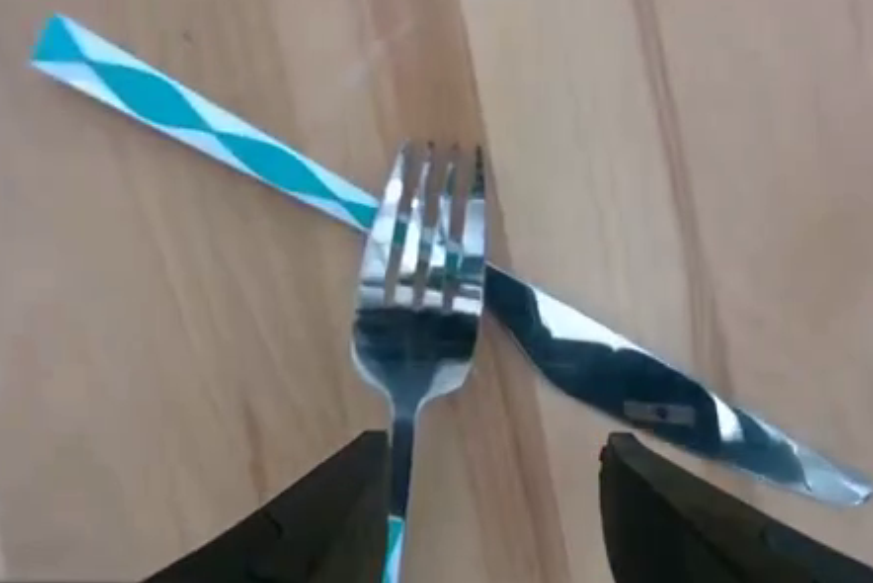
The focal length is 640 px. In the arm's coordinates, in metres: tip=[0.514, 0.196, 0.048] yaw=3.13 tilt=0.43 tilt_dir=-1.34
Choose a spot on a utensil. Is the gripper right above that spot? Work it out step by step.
Utensil: at (593, 362)
Spot straight below the gripper: (499, 433)
Error right in the picture ~ 0.021 m
Error up in the picture ~ 0.017 m
Picture right, in the arm's axes = (cos(yaw), sin(yaw)) = (cos(3.13), sin(3.13)) = (-1.000, 0.012)
Picture up, in the arm's axes = (-sin(yaw), cos(yaw)) = (-0.012, -1.000)
Move = error right * picture right + error up * picture up = 0.021 * (-1.000, 0.012) + 0.017 * (-0.012, -1.000) = (-0.021, -0.017) m
New position = tip + move = (0.514, 0.196) + (-0.021, -0.017) = (0.493, 0.179) m
Distance to move = sqrt((-0.021)**2 + (-0.017)**2) = 0.027 m
Lined up (within 0.02 m)? 0.027 >= 0.02, so no
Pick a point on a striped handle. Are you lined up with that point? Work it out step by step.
Striped handle: at (79, 58)
Spot straight below the gripper: (499, 433)
Error right in the picture ~ -0.099 m
Error up in the picture ~ 0.088 m
Picture right, in the arm's axes = (cos(yaw), sin(yaw)) = (cos(3.13), sin(3.13)) = (-1.000, 0.012)
Picture up, in the arm's axes = (-sin(yaw), cos(yaw)) = (-0.012, -1.000)
Move = error right * picture right + error up * picture up = -0.099 * (-1.000, 0.012) + 0.088 * (-0.012, -1.000) = (0.098, -0.089) m
New position = tip + move = (0.514, 0.196) + (0.098, -0.089) = (0.612, 0.107) m
Distance to move = sqrt(0.098**2 + (-0.089)**2) = 0.132 m
Lined up (within 0.02 m)? 0.132 >= 0.02, so no
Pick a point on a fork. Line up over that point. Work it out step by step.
Fork: at (421, 275)
Spot straight below the gripper: (499, 433)
Error right in the picture ~ -0.016 m
Error up in the picture ~ 0.034 m
Picture right, in the arm's axes = (cos(yaw), sin(yaw)) = (cos(3.13), sin(3.13)) = (-1.000, 0.012)
Picture up, in the arm's axes = (-sin(yaw), cos(yaw)) = (-0.012, -1.000)
Move = error right * picture right + error up * picture up = -0.016 * (-1.000, 0.012) + 0.034 * (-0.012, -1.000) = (0.016, -0.034) m
New position = tip + move = (0.514, 0.196) + (0.016, -0.034) = (0.530, 0.162) m
Distance to move = sqrt(0.016**2 + (-0.034)**2) = 0.038 m
Already lined up (within 0.02 m)? 0.038 >= 0.02, so no
